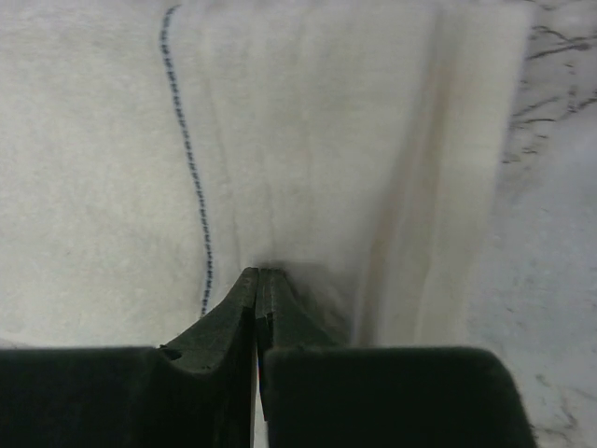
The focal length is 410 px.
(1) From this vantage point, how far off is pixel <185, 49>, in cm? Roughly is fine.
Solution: ~13 centimetres
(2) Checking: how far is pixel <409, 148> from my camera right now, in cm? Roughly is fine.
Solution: ~13 centimetres
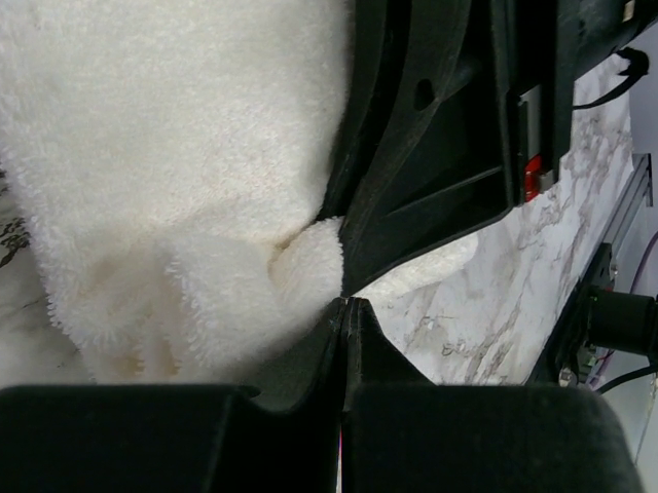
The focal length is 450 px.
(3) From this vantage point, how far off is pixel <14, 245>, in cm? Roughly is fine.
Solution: ~12 centimetres
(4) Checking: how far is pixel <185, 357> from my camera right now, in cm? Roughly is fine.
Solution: ~12 centimetres
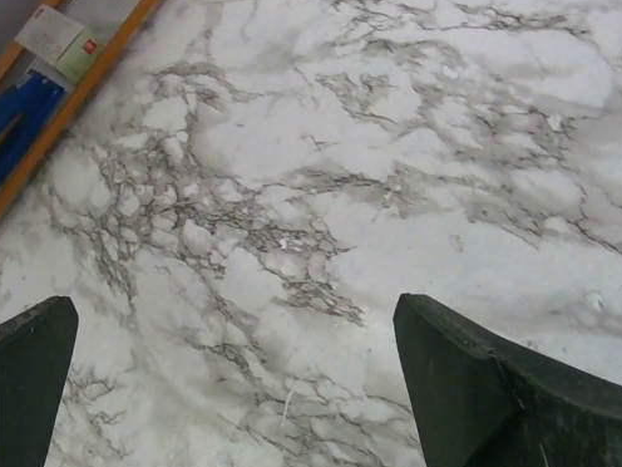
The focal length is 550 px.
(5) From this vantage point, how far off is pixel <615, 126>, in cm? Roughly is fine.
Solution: ~36 centimetres
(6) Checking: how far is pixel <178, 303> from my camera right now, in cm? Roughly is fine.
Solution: ~44 centimetres
